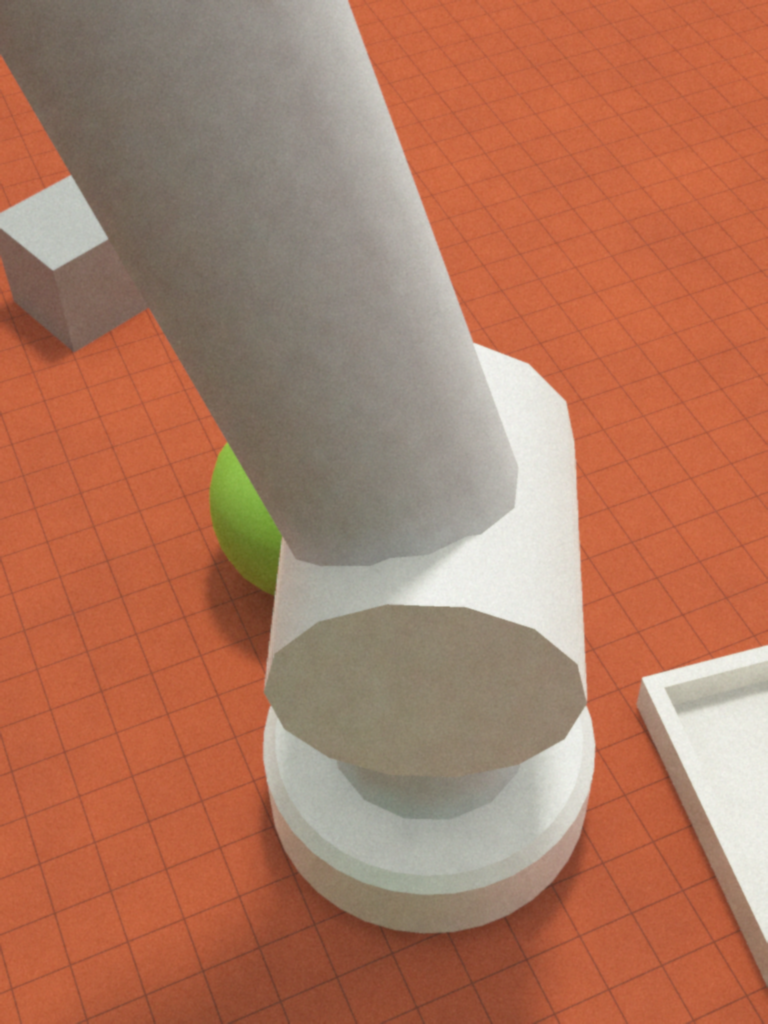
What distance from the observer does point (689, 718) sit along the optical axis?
1.574 feet

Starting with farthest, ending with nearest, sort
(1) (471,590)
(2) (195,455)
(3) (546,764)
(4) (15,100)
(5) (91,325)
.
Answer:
(4) (15,100)
(5) (91,325)
(2) (195,455)
(3) (546,764)
(1) (471,590)

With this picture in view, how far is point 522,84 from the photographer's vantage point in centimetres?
71.9

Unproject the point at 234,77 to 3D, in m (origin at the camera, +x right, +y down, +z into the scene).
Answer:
(-0.025, -0.071, 0.236)

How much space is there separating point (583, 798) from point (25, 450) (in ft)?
0.879

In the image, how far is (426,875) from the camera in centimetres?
41.2

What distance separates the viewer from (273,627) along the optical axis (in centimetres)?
35.4

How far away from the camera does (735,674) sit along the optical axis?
47.9 centimetres

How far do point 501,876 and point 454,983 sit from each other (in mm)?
39

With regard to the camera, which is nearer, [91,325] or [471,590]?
[471,590]

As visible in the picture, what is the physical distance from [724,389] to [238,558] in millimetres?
220

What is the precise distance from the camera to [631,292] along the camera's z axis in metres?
0.619

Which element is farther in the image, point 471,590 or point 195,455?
point 195,455

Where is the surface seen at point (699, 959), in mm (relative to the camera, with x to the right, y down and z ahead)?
(95, 134, 430)

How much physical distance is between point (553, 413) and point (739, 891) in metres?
0.161

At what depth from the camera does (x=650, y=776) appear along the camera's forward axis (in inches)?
18.49

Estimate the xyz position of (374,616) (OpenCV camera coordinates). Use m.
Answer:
(-0.002, 0.024, 0.323)

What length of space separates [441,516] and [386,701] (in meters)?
0.054

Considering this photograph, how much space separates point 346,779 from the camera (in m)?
0.432

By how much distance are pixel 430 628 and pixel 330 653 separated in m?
0.026

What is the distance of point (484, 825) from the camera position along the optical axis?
0.421 m

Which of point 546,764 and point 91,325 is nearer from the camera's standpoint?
point 546,764

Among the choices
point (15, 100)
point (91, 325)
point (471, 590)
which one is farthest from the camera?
point (15, 100)
